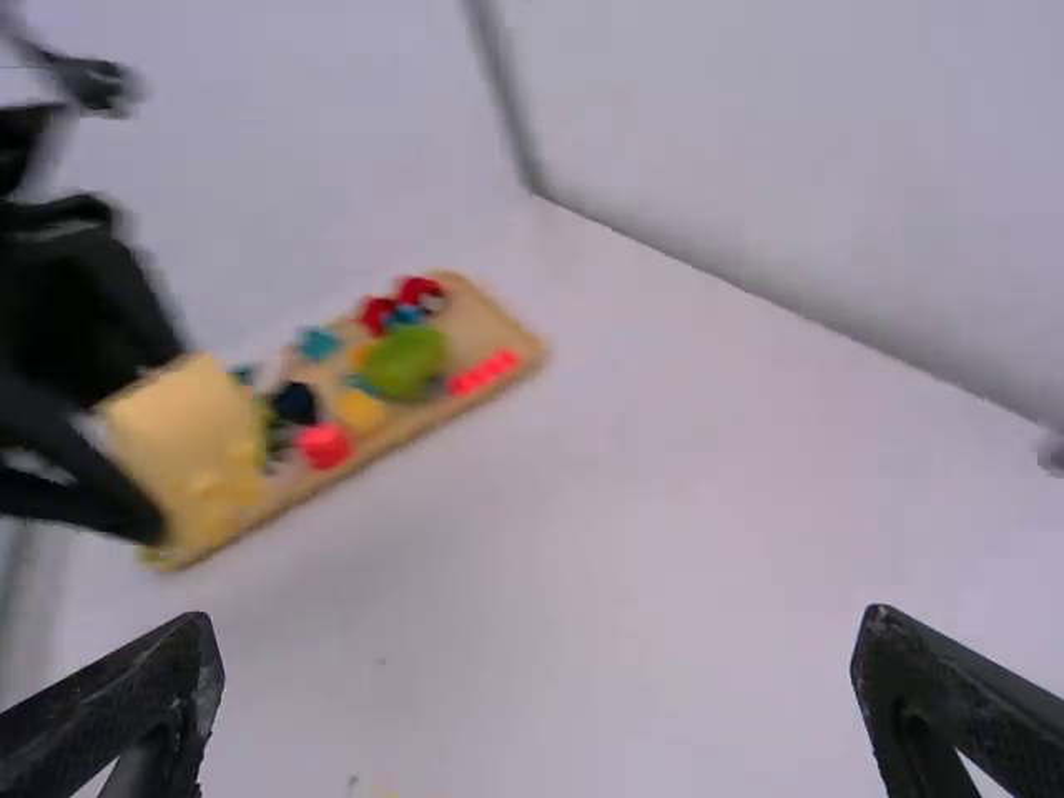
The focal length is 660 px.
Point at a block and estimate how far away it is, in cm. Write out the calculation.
Position in the image: (323, 444)
Edges: (305, 454), (347, 434)
Span in pixels = sqrt((347 - 305)**2 + (454 - 434)**2) = 47 px
Physical span ~ 3.8 cm
Depth = focal length * physical span / span in pixels = 660 * 3.8 / 47 = 53.4 cm
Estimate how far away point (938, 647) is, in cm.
7.7
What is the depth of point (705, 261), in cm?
66.1
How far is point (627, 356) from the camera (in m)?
0.558
